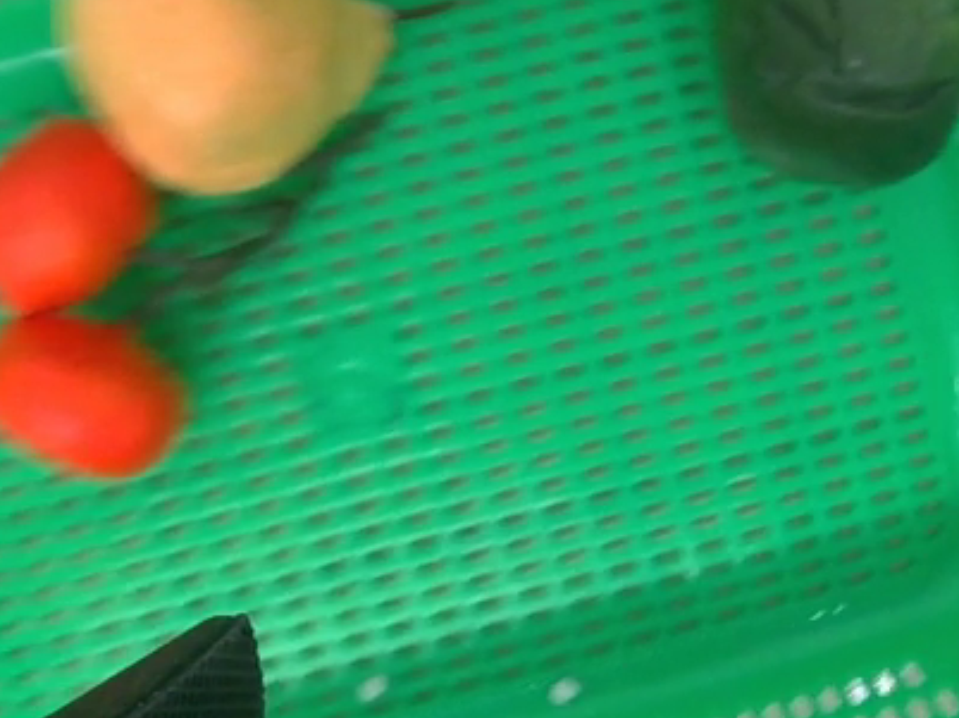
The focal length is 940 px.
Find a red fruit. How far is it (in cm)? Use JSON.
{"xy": [67, 387], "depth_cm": 19.1}
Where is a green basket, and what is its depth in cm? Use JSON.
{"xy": [630, 475], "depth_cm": 23.9}
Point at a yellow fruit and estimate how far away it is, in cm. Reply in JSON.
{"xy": [218, 53], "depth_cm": 17.2}
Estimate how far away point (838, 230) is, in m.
0.236
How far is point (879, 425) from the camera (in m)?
0.243
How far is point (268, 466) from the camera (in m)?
0.234
